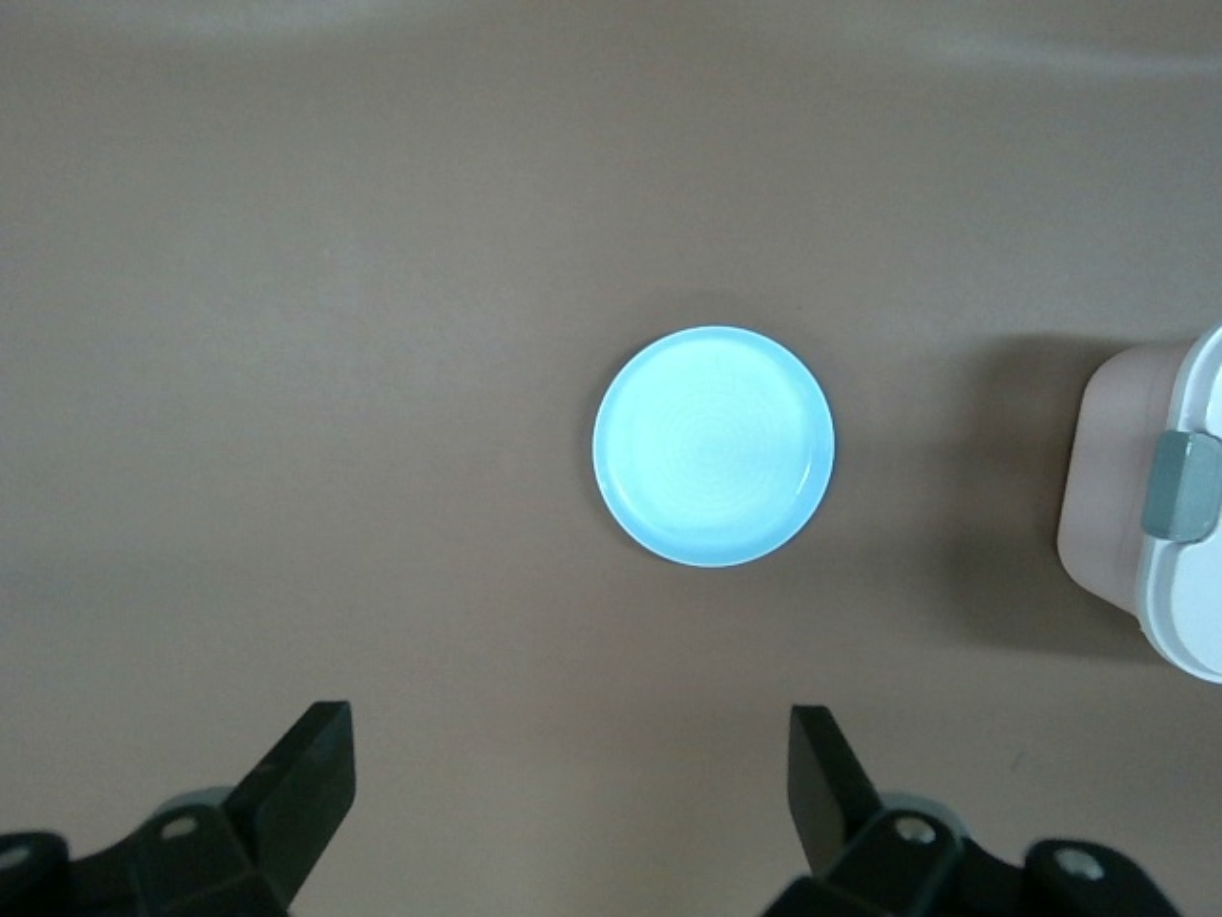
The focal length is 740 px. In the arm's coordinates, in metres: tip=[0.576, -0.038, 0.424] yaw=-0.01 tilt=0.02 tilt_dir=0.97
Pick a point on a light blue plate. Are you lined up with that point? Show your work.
Light blue plate: pixel (715, 440)
Going straight down, the gripper lands at: (600, 504)
Gap right in the picture ≈ 0.091 m
Gap up in the picture ≈ 0.050 m
Picture right, in the arm's axes = (cos(yaw), sin(yaw)) = (cos(-0.01), sin(-0.01)) = (1.000, -0.010)
Picture up, in the arm's axes = (-sin(yaw), cos(yaw)) = (0.010, 1.000)
Move = gap right × picture right + gap up × picture up = 0.091 × (1.000, -0.010) + 0.050 × (0.010, 1.000) = (0.091, 0.049) m
Target = tip + move = (0.576, -0.038) + (0.091, 0.049) = (0.667, 0.011) m
Length of the move = √(0.091² + 0.049²) = 0.103 m
Lined up (within 0.02 m)? 0.103 ≥ 0.02, so no
